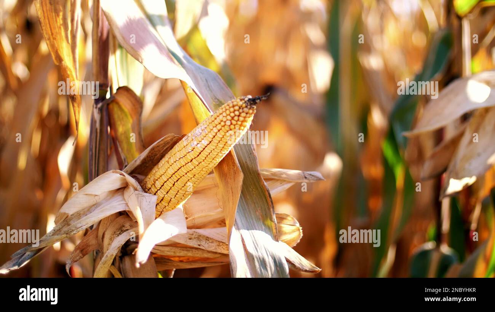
The estimated distance from pixel (123,204) to the corn cob at pixel (199,153) is 109 mm.
Between the corn cob at pixel (199,153) and the dried husk leaf at pixel (126,123), the one that comes first in depth is the corn cob.
The estimated depth of pixel (123,204) from the camera is 572 mm.
The distance between the lens and pixel (469,98) is 784 mm.
The distance from the camera to pixel (59,24) comes out to 613 mm.
Pixel (69,68) is at a depth of 617 mm.
The direct distance between pixel (69,68) and the dried husk leaf at pixel (126,123) works out to 97 mm.
